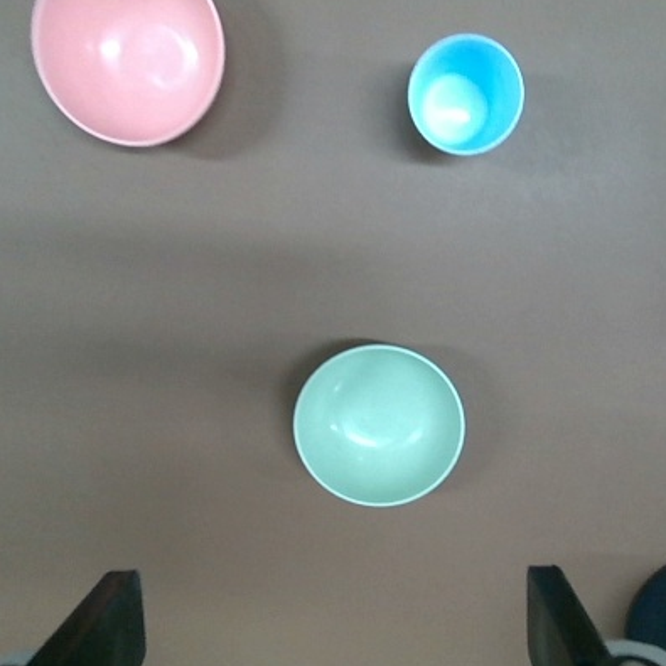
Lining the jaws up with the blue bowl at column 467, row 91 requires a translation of 8 centimeters right and 21 centimeters up.
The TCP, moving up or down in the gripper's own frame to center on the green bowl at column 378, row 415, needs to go 5 centimeters down.
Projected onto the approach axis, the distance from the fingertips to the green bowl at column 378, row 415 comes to 39 centimeters.
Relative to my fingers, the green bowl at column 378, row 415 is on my right.
